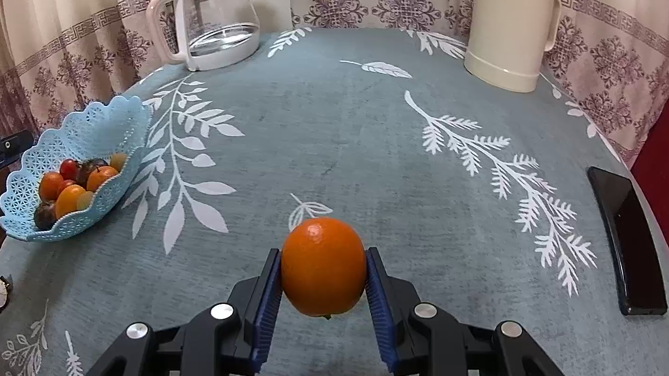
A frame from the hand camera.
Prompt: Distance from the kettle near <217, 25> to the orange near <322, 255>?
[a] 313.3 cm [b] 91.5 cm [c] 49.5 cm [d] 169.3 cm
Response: c

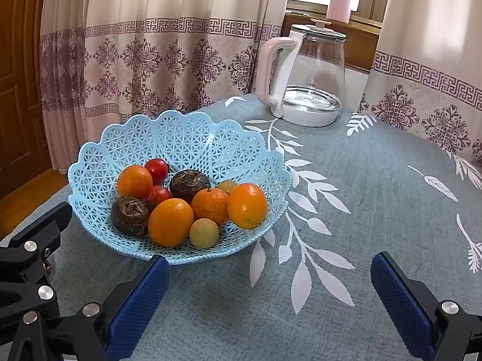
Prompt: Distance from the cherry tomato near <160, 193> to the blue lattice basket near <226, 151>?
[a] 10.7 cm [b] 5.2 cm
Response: a

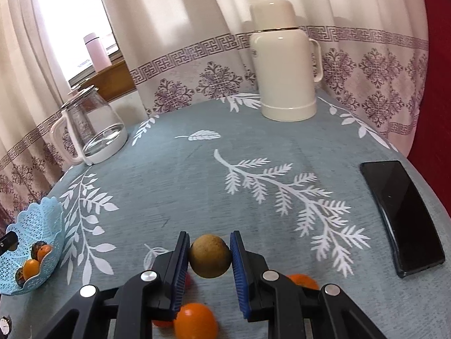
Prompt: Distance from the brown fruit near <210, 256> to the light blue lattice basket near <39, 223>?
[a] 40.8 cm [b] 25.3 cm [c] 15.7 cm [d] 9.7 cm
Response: a

